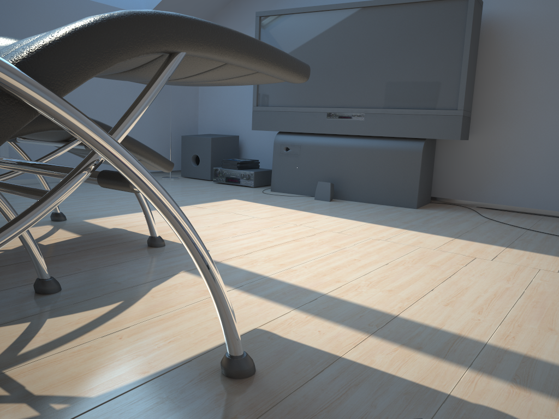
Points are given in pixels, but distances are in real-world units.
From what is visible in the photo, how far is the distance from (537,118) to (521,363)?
269cm

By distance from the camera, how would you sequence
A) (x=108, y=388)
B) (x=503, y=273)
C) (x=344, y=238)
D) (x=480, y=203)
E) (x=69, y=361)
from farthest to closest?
(x=480, y=203) → (x=344, y=238) → (x=503, y=273) → (x=69, y=361) → (x=108, y=388)

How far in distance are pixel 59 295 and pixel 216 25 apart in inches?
37.9

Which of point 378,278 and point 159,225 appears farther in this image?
point 159,225

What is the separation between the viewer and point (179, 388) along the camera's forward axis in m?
0.96

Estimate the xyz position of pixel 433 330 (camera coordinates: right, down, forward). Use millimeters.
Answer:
(415, 327, 1302)

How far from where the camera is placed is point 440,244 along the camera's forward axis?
7.66 feet

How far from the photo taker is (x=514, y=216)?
326 cm

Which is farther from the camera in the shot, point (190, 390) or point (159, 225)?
point (159, 225)

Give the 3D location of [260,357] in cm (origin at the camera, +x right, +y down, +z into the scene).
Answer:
(-4, 34, 111)

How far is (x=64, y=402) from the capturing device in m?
0.90

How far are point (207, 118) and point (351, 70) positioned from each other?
200cm

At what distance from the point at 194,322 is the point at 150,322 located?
11 centimetres

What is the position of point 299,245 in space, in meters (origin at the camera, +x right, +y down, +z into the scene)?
(0.09, 0.16, 2.20)

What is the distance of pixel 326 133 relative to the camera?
12.5 feet

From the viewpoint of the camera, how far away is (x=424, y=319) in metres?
1.38

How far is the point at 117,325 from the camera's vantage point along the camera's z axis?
1.25 metres

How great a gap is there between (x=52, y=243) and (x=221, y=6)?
3.50 metres

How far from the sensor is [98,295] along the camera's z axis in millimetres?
1456

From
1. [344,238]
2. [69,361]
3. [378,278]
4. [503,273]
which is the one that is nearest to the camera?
[69,361]

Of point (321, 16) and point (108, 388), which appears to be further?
point (321, 16)

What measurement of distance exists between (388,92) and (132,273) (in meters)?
2.45

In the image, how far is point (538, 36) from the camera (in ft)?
10.7
